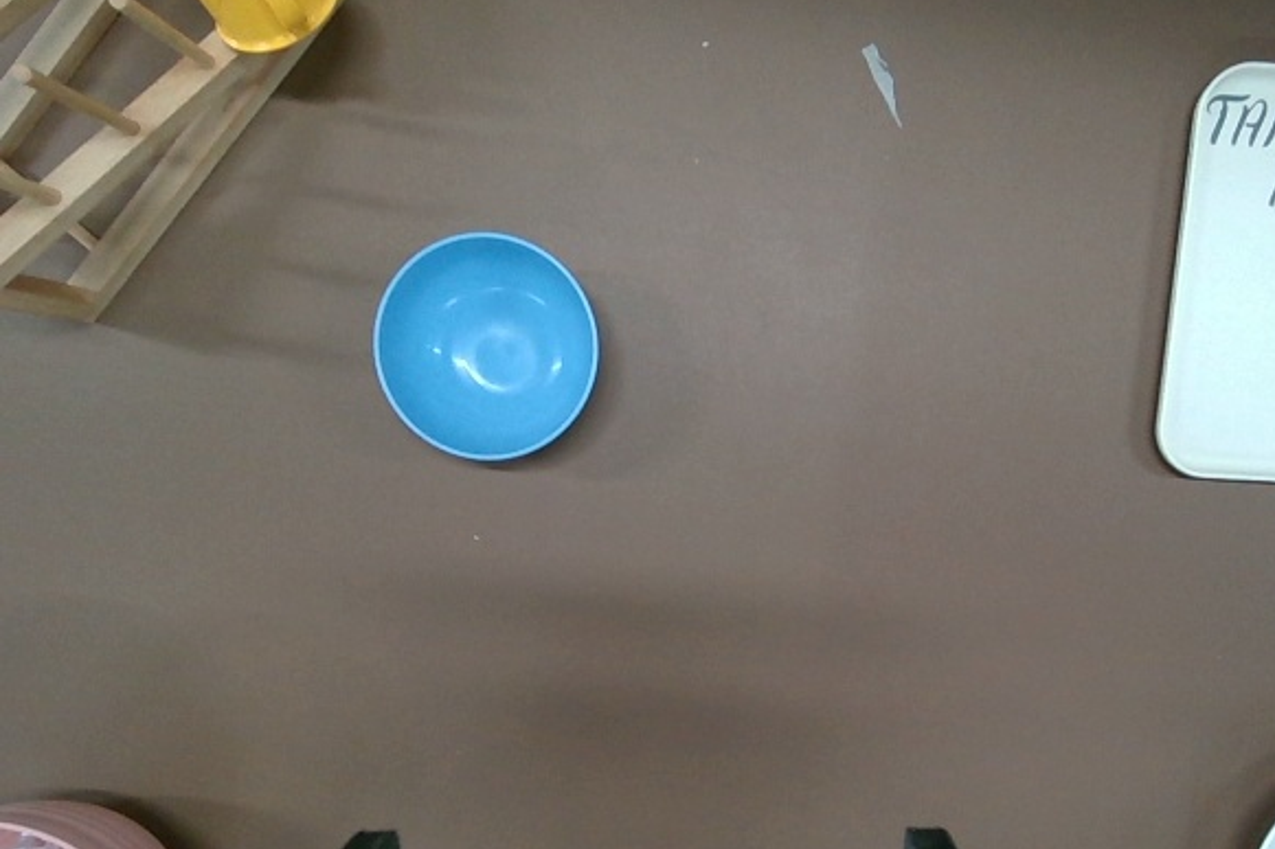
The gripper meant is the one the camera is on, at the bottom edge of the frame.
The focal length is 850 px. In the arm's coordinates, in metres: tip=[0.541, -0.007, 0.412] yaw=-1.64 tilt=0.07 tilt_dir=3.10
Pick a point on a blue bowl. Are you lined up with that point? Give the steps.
Blue bowl: pixel (486, 323)
Spot straight below the gripper: (692, 518)
Offset right in the image ~ -0.128 m
Offset up in the image ~ 0.130 m
Image right, in the arm's axes = (cos(yaw), sin(yaw)) = (cos(-1.64), sin(-1.64)) = (-0.069, -0.998)
Image up, in the arm's axes = (-sin(yaw), cos(yaw)) = (0.998, -0.069)
Move = offset right * image right + offset up * image up = -0.128 * (-0.069, -0.998) + 0.130 * (0.998, -0.069) = (0.139, 0.119) m
Target = tip + move = (0.541, -0.007) + (0.139, 0.119) = (0.680, 0.112) m
Length of the move = sqrt(0.139**2 + 0.119**2) = 0.183 m
Lined up (within 0.02 m)? 0.183 >= 0.02, so no
